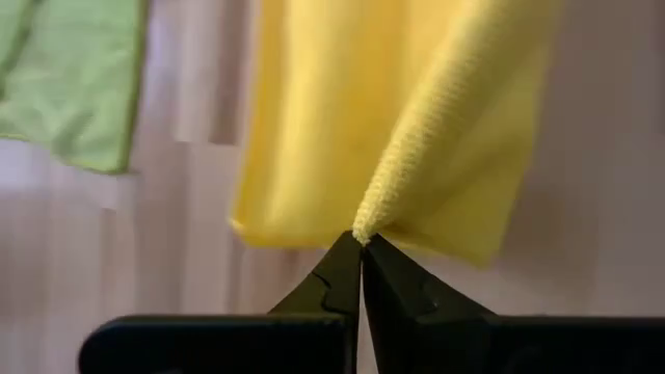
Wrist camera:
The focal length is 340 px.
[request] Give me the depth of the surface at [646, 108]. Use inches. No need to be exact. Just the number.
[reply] 5
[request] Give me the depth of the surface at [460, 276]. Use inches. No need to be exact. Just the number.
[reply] 6
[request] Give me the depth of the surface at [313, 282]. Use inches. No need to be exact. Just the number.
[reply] 3
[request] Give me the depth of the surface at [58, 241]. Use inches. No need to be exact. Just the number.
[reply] 8
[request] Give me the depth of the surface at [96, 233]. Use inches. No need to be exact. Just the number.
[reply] 8
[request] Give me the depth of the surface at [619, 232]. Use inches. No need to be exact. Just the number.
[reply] 5
